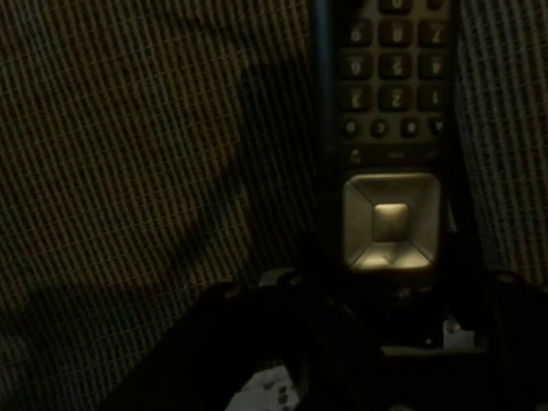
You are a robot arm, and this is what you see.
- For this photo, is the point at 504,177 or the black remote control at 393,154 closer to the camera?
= black remote control at 393,154
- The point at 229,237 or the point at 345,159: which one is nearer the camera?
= point at 345,159
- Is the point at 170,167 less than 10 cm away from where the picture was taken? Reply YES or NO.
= NO.
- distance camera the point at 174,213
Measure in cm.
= 23.5
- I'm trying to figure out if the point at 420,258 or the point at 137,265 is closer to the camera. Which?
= point at 420,258
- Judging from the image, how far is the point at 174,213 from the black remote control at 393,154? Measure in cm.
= 14.0
